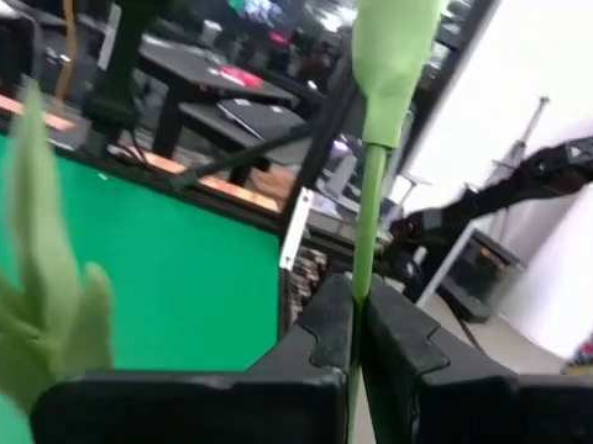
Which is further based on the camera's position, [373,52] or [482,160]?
[482,160]

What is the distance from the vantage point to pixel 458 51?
9.206 feet

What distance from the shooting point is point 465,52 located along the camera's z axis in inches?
108.58

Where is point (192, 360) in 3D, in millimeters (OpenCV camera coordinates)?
(-112, 150, 431)

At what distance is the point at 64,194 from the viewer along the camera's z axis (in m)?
0.605

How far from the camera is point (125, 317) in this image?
0.446 m

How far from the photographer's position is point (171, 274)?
54.7cm

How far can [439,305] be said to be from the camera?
2512 mm

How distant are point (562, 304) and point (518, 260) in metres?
0.434

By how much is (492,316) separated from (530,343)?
0.928 ft

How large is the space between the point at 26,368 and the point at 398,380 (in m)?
0.098

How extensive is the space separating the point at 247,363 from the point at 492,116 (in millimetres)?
2939

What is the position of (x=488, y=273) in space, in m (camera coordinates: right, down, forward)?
(1.185, 0.316, 2.423)

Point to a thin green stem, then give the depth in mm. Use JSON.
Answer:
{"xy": [367, 234], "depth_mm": 92}

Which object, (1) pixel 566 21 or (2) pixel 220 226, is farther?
(1) pixel 566 21

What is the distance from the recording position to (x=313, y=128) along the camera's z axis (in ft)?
2.313

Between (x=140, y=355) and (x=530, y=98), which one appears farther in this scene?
(x=530, y=98)

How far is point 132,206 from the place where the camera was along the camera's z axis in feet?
2.156
